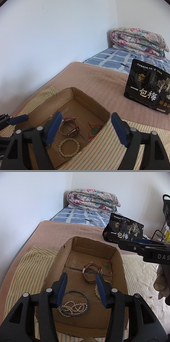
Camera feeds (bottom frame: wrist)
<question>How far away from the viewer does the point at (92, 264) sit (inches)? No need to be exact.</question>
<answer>9 in</answer>
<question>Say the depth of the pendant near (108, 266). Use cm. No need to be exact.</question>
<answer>27 cm</answer>
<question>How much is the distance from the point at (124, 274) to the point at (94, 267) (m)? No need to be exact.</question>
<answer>0.10 m</answer>
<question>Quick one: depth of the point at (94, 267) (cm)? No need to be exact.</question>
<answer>26 cm</answer>
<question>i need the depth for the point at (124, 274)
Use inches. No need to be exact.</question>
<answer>7 in</answer>
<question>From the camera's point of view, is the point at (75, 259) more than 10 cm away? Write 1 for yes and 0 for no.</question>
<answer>1</answer>
